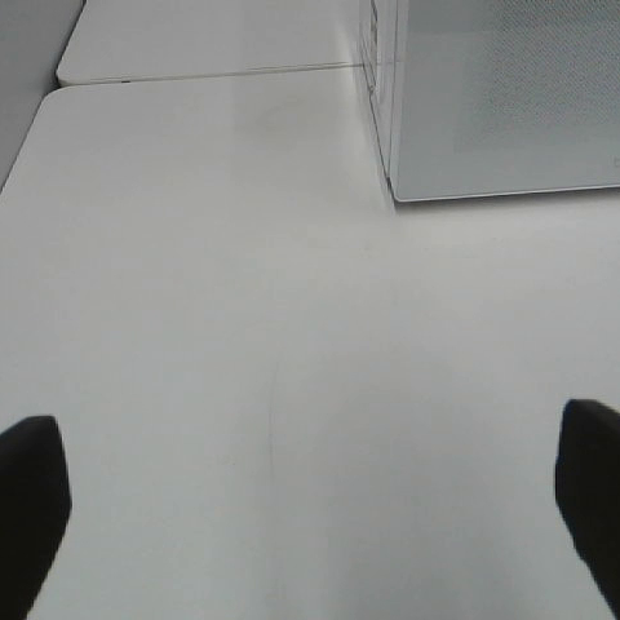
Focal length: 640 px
TCP approach offset of the microwave at pixel 501,96 ... 0.357 m
finger alignment to the microwave at pixel 501,96 ... right by 0.141 m, up by 0.035 m
